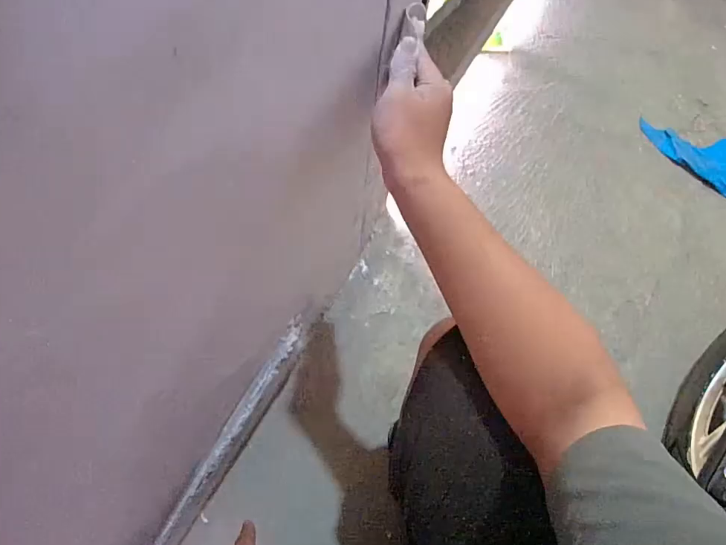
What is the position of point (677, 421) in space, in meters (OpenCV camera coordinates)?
(0.622, 0.299, 0.721)

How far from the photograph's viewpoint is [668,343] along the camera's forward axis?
811 mm

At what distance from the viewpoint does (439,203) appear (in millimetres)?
340

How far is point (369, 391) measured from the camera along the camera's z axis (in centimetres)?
76.2

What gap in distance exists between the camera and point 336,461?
71.5 cm

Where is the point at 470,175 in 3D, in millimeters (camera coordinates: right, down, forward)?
(221, -202, 920)

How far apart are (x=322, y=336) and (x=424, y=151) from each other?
51.9cm

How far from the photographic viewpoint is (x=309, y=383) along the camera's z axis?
2.520 feet

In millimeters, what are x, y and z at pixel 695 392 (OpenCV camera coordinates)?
(651, 240, 708)

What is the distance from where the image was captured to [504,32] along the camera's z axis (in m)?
1.041

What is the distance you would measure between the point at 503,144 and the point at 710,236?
0.587m

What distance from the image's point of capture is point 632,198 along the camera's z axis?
916mm

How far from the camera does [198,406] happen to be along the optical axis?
53.4 centimetres

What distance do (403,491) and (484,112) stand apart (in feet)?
2.738

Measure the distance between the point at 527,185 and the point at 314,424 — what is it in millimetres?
629

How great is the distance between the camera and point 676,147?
97.8cm

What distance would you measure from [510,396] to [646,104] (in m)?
1.117
